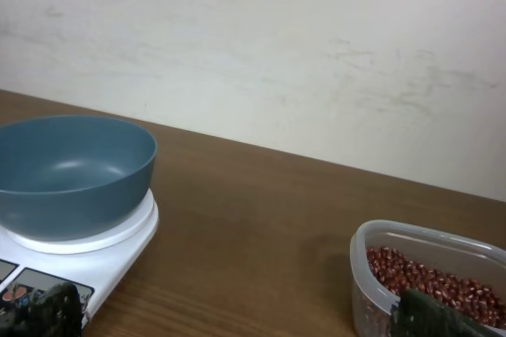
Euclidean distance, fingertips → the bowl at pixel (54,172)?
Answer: 35.1 centimetres.
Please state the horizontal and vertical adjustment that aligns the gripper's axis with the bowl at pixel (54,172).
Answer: Left 21.4 centimetres; down 7.2 centimetres.
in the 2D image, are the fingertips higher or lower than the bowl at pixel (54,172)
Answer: Lower.
